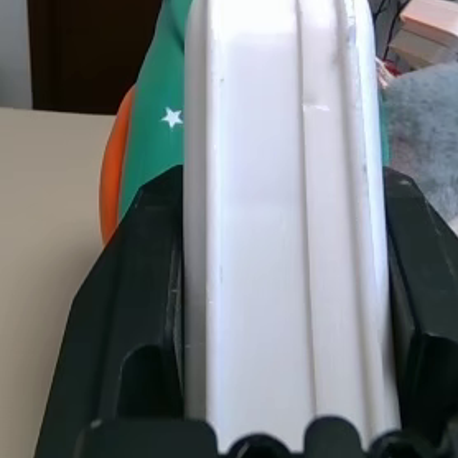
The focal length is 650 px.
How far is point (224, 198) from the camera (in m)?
0.092
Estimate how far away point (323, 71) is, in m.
0.097
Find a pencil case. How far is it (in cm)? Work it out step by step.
Pixel: (280, 206)
Endpoints: (184, 213), (383, 203)
Size in pixels = sqrt((383 - 184)**2 + (213 - 203)**2) = 199 px
True size ~ 2.8 cm
Depth = focal length * true size / size in pixels = 650 * 2.8 / 199 = 9.1 cm
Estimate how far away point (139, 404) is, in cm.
7.6
